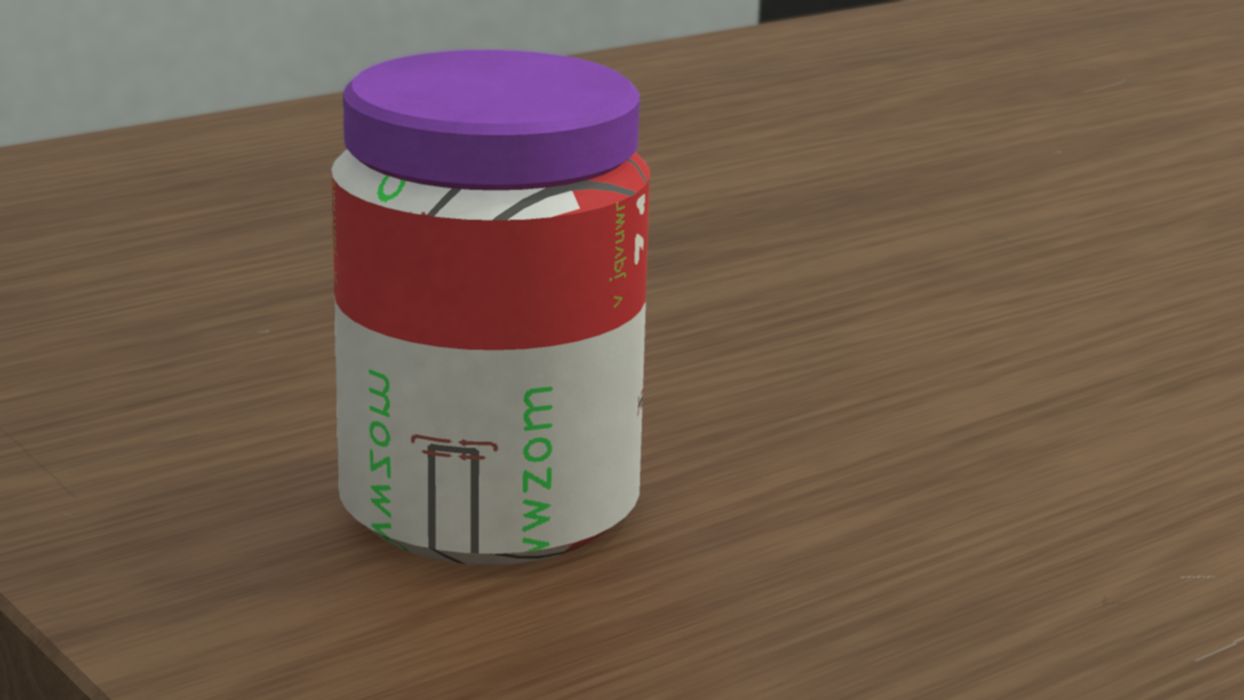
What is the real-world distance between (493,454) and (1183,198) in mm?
375

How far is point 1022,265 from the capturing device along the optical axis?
72.5 cm

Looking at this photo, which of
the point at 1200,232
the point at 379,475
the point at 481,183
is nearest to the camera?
the point at 481,183

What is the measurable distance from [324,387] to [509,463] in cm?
12.4

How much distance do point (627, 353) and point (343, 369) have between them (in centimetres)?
6.6

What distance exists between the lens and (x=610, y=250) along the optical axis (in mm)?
501

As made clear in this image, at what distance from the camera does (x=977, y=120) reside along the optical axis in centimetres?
88.1

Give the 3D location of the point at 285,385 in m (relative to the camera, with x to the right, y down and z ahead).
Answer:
(-0.092, 0.010, 0.617)

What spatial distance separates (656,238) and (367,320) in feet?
0.807

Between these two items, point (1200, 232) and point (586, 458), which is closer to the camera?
point (586, 458)

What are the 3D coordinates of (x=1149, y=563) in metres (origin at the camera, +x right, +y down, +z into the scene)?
(0.124, 0.050, 0.532)

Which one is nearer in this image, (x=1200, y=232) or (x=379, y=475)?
(x=379, y=475)

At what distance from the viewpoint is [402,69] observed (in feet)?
1.707

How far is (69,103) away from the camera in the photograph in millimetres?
3637

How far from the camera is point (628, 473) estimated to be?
531mm

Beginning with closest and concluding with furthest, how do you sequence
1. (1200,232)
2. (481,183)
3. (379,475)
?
1. (481,183)
2. (379,475)
3. (1200,232)

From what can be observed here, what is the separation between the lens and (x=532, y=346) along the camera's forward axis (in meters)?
0.497

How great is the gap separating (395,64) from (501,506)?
10.6 cm

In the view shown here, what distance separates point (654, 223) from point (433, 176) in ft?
0.896

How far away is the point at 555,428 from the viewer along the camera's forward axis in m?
0.507

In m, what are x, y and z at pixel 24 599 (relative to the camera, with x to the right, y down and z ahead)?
(-0.132, 0.055, 0.501)

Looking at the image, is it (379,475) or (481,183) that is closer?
(481,183)

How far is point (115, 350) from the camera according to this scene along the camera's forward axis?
2.090 feet
